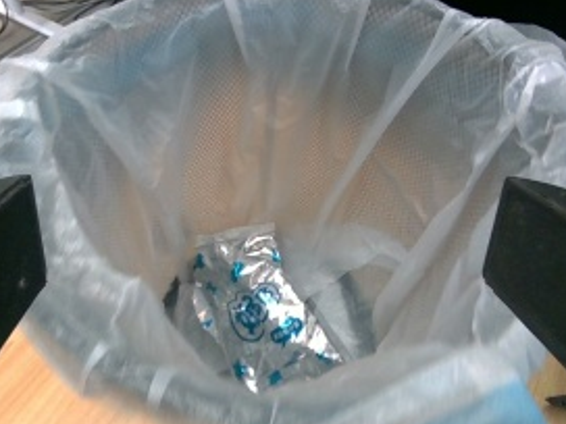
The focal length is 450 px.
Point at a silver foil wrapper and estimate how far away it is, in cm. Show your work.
Location: (259, 319)
Endpoints: (209, 332), (292, 289)
Span in pixels = √((292 − 209)² + (332 − 289)²) = 93 px
Actual span ≈ 8.1 cm
Depth = focal length × actual span ÷ span in pixels = 450 × 8.1 ÷ 93 = 39.2 cm
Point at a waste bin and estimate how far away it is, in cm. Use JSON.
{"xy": [292, 98], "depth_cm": 29.9}
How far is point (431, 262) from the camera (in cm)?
27.2
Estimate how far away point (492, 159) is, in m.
0.210
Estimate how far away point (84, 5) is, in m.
1.844
